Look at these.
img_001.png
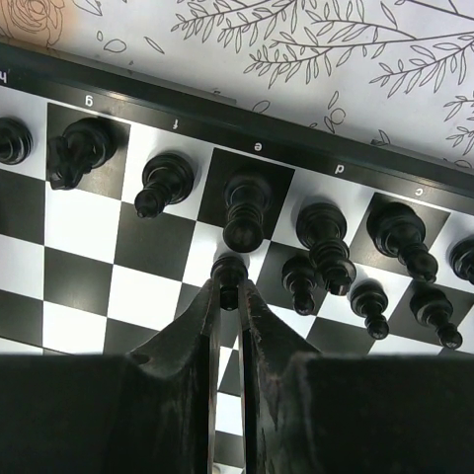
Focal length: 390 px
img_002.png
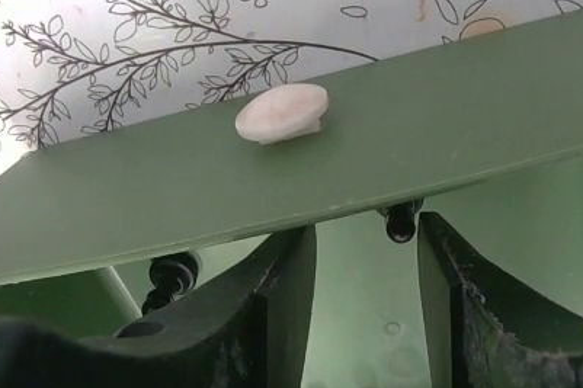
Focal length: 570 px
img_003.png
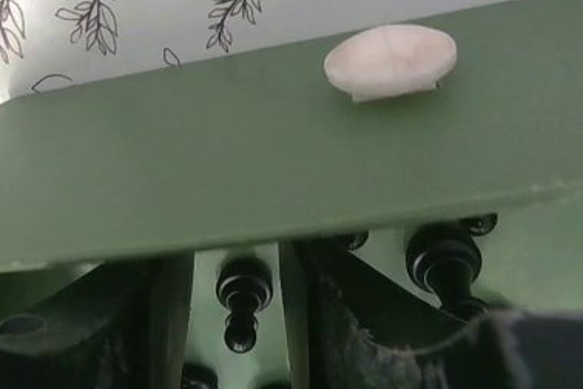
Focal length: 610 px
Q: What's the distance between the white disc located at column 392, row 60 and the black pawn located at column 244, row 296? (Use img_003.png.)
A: ~0.083m.
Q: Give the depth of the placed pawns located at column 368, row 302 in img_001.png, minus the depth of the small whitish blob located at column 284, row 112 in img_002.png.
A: 0.045m.
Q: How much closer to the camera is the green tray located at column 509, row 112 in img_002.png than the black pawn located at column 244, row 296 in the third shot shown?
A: 0.051m.
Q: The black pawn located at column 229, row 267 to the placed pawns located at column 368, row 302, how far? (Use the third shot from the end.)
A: ~0.061m.
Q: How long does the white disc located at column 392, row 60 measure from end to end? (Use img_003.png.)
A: ~0.023m.
